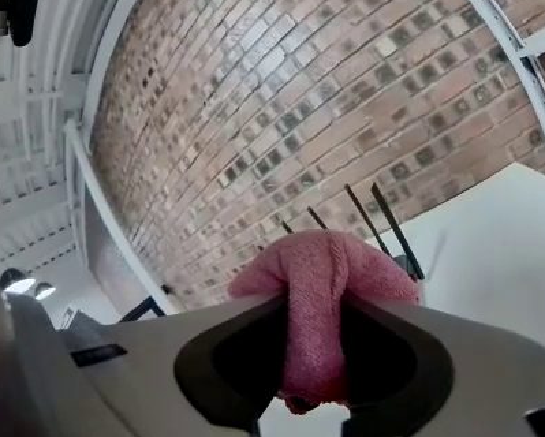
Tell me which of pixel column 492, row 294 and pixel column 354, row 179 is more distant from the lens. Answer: Pixel column 354, row 179 lies farther out.
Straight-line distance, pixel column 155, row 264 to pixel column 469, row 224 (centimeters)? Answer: approx 201.0 centimetres
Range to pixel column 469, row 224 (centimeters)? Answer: 33.5 centimetres.
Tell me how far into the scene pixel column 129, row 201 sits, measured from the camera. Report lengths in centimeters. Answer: It's about 149.5 centimetres away.
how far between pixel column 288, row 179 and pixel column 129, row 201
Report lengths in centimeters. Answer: About 140.1 centimetres.
